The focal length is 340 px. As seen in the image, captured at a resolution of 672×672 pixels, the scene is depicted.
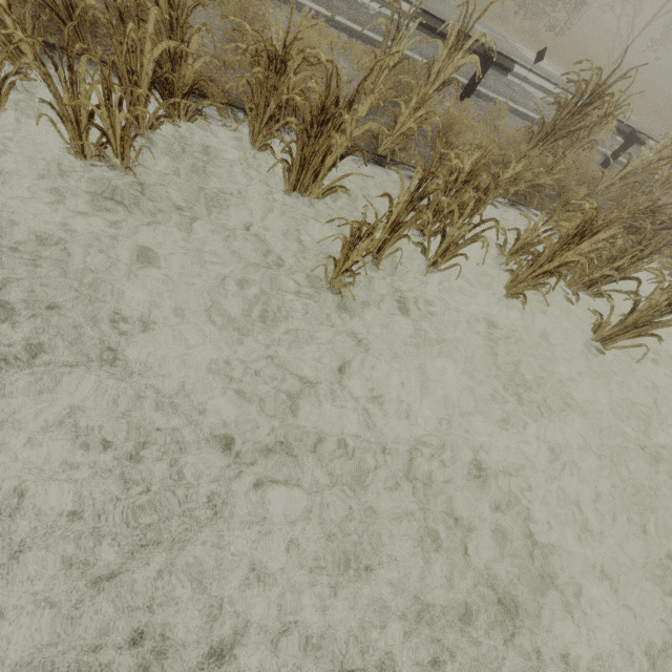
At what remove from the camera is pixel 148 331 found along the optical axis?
3.00 meters

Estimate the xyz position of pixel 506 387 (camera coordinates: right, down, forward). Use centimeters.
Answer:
(227, 69, 446)

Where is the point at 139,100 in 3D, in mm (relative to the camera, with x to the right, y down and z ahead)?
(-2029, -2429, 3463)

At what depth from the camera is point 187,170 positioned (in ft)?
13.5

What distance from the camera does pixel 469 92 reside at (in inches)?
292

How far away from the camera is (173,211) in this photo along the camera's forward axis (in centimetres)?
373

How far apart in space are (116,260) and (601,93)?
7.25 metres

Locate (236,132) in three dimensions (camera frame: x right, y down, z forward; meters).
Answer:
(-1.34, -2.75, 4.55)

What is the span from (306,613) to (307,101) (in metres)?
4.37

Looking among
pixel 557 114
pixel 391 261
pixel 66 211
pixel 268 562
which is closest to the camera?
pixel 268 562

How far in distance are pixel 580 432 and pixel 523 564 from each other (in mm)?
2168

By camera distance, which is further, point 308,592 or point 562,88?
point 562,88

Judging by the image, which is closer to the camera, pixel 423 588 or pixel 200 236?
pixel 423 588

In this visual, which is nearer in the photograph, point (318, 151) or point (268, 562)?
point (268, 562)

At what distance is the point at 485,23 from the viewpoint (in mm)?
12273

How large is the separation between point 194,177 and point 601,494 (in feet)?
20.9

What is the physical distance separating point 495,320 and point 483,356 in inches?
31.7

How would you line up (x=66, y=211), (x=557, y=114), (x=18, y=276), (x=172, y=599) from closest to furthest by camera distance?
(x=172, y=599)
(x=18, y=276)
(x=66, y=211)
(x=557, y=114)

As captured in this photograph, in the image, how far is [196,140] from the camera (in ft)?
14.3

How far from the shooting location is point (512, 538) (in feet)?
11.2

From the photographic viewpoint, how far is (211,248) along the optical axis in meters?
3.70

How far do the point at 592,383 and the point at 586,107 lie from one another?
4.42 m

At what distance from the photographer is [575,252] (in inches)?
168
